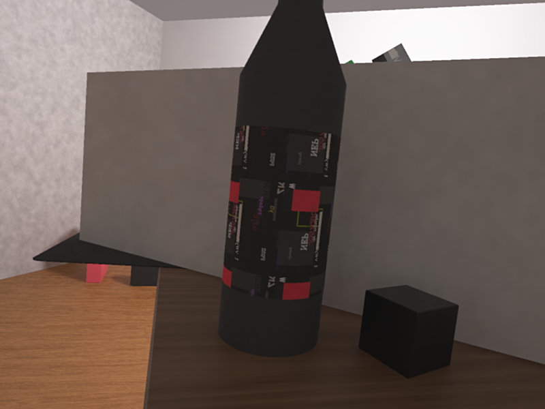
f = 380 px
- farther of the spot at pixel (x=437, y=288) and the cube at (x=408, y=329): spot at pixel (x=437, y=288)
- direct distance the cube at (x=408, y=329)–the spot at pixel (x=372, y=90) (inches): 8
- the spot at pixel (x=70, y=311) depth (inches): 97
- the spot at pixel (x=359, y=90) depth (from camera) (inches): 13
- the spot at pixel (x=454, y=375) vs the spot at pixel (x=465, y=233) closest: spot at pixel (x=454, y=375)
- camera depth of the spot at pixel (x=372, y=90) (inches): 13
